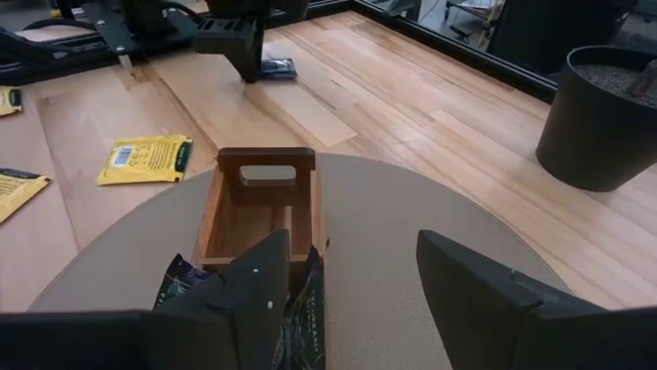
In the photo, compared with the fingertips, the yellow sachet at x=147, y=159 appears higher.
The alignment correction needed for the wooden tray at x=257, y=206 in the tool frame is 66 millimetres to the left and 53 millimetres down.
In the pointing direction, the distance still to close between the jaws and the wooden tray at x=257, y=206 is 150 millimetres.
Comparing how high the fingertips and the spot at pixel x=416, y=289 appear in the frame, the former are higher.
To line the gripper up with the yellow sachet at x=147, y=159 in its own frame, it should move 180 millimetres to the left and 30 millimetres down.
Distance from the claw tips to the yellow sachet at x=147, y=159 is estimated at 276 millimetres.
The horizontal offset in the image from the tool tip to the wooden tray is 66 millimetres to the left.
